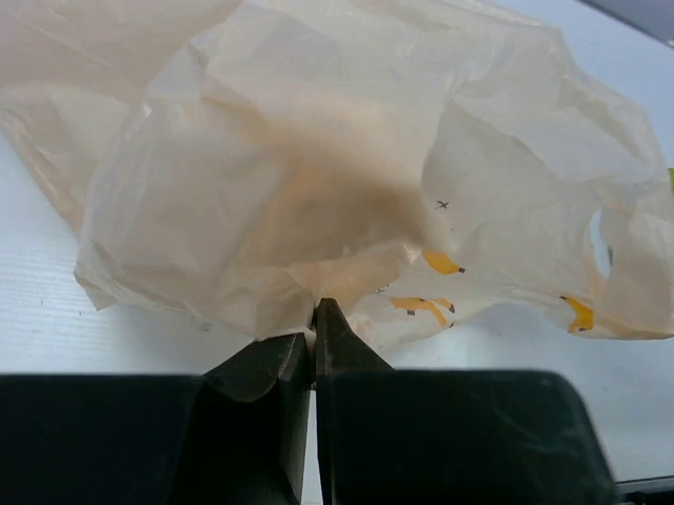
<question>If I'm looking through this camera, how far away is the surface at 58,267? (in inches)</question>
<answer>11.2</answer>
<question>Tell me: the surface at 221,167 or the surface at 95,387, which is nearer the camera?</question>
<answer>surface at 95,387</answer>
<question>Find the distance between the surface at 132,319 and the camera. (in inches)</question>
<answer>11.6</answer>
